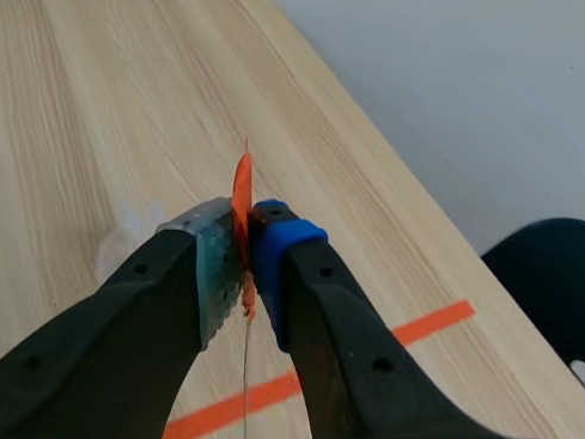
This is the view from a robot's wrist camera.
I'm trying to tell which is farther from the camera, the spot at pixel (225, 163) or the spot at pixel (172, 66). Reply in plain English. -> The spot at pixel (172, 66) is farther.
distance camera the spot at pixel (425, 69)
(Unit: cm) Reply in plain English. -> That's 91.5 cm.
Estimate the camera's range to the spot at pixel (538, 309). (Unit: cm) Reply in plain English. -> Around 59.9 cm.
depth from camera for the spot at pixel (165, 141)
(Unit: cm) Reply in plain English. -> It's roughly 56.6 cm from the lens.
